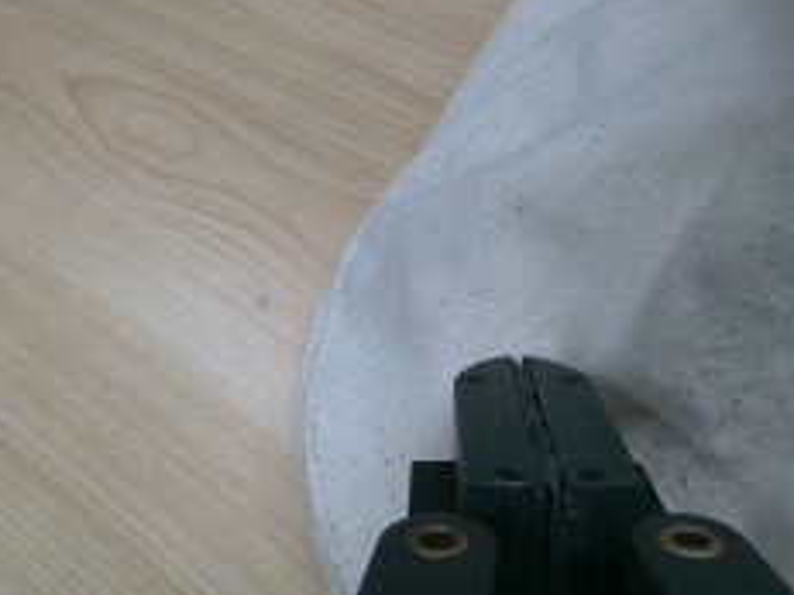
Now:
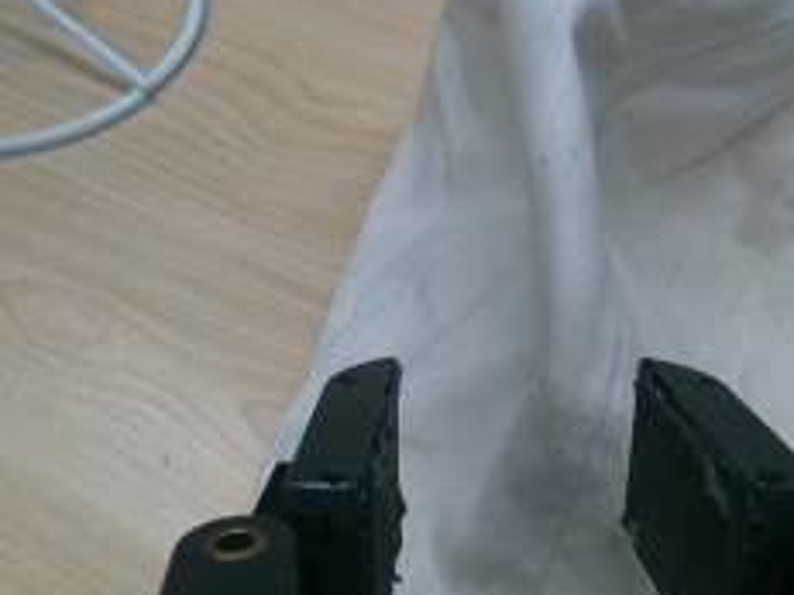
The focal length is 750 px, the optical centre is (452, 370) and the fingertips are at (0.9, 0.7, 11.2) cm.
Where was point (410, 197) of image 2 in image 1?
out of view
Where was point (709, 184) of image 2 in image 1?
out of view
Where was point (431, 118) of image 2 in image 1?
out of view
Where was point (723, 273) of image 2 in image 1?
out of view
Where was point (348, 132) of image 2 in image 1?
out of view
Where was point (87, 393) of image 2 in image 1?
[172, 213]
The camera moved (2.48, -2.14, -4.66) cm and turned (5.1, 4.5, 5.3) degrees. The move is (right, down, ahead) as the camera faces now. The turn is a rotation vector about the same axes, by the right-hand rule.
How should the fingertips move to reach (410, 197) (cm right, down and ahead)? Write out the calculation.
In image 1: out of view, so can't triangulate
Depth ~ 22.9 cm
Right of the camera = (x - centre x) * depth / focal length = (410 - 452) * 22.9 / 750 = -1.3 cm
Down from the camera = (y - centre y) * depth / focal length = (197 - 370) * 22.9 / 750 = -5.3 cm
Offset = (right, down, depth) - fingertips = (-1.3, -5.3, 22.9) - (0.9, 0.7, 11.2) = (-2.2, -6.0, 11.7) cm
Is that point where the fingertips would close? no
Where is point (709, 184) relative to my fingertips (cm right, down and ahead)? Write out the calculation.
In image 1: out of view, so can't triangulate
Depth ~ 21.9 cm
Right of the camera = (x - centre x) * depth / focal length = (709 - 452) * 21.9 / 750 = 7.5 cm
Down from the camera = (y - centre y) * depth / focal length = (184 - 370) * 21.9 / 750 = -5.4 cm
Offset = (right, down, depth) - fingertips = (7.5, -5.4, 21.9) - (0.9, 0.7, 11.2) = (6.6, -6.1, 10.7) cm
Is that point where the fingertips would close? no
